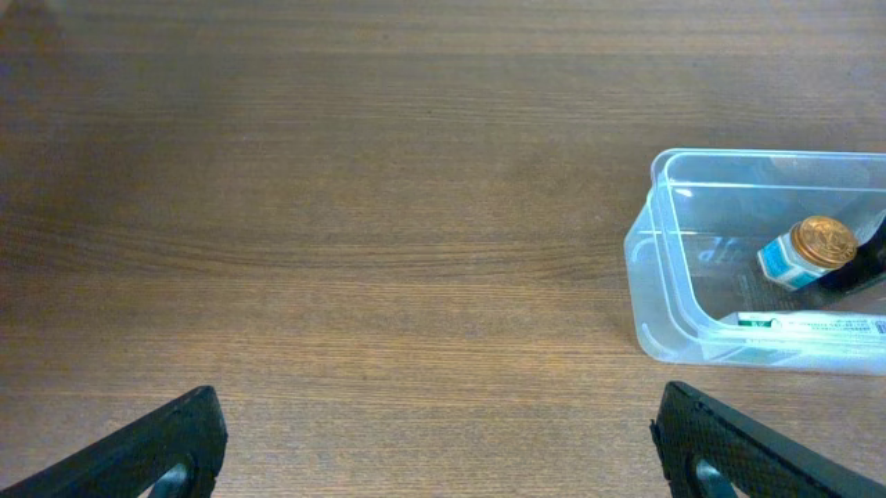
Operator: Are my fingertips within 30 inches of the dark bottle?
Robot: Yes.
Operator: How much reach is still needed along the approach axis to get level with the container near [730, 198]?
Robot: 9.5 inches.
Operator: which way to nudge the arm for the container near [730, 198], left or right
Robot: Right.
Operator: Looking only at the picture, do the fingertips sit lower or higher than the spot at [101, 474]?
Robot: Higher.
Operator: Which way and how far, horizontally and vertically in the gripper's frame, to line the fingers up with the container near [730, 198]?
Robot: 8.3 inches to the right and 1.5 inches down.
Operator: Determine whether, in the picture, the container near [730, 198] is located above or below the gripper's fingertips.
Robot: Above.
